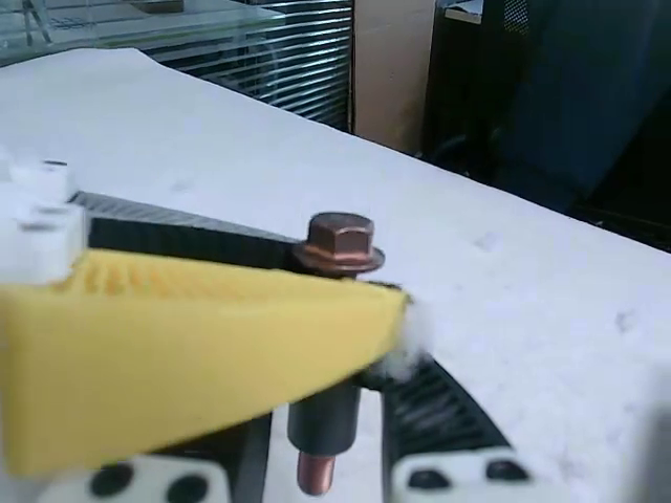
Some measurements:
Estimate the camera's range to the short black tube-shaped sleeve at column 320, row 419. Give it in metres. Round it. Answer: 0.11 m.
Estimate the camera's range to the surface at column 245, row 328. Give it in metres. Round it. Answer: 0.07 m.
Estimate the camera's range to the surface at column 529, row 402. Give it in metres. Round it. Answer: 0.25 m.
Estimate the camera's range to the surface at column 478, row 416. Give it in metres. Round it. Answer: 0.09 m.
Estimate the camera's range to the surface at column 60, row 440. Give it in metres. Round it. Answer: 0.06 m.
Estimate the camera's range to the surface at column 337, row 50. Give it in metres. Round it. Answer: 0.98 m.
How far does the camera sit from the surface at column 59, row 90 in metres? Round it. Answer: 0.52 m.
Under 0.82 m from the camera, the surface at column 608, row 146? (Y/N) Answer: Y.
